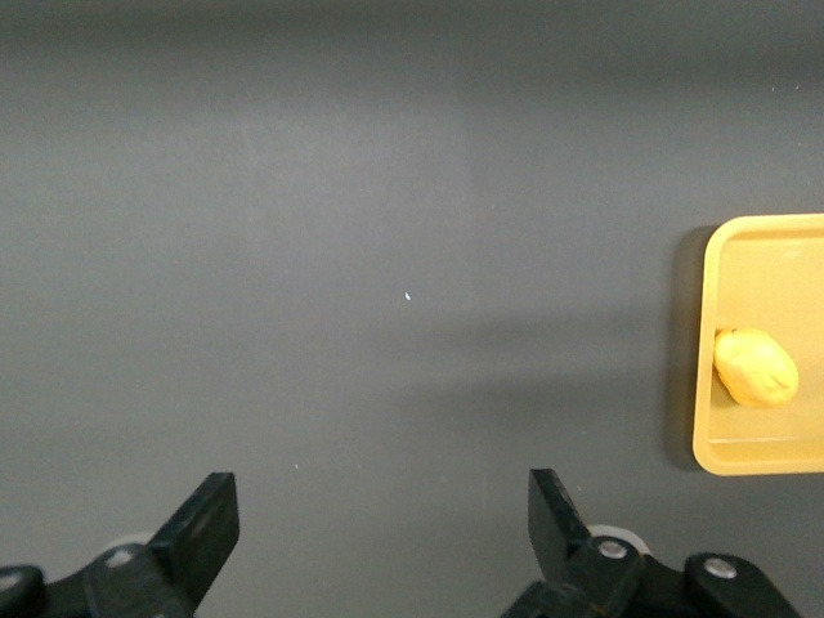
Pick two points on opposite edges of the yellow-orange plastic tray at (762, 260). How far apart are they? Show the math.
Real span: about 26.6 cm
Edges: (758, 216), (758, 473)
Span in the image = 473 - 216 = 257 px
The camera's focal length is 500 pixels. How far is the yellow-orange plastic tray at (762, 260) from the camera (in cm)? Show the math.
Distance = focal length * real span / span in the image = 500 * 26.6 / 257 = 51.8 cm
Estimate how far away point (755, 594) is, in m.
0.090
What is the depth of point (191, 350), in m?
0.515
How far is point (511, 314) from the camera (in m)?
0.511
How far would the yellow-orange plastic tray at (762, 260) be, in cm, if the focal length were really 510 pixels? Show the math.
Distance = focal length * real span / span in the image = 510 * 26.6 / 257 = 52.8 cm
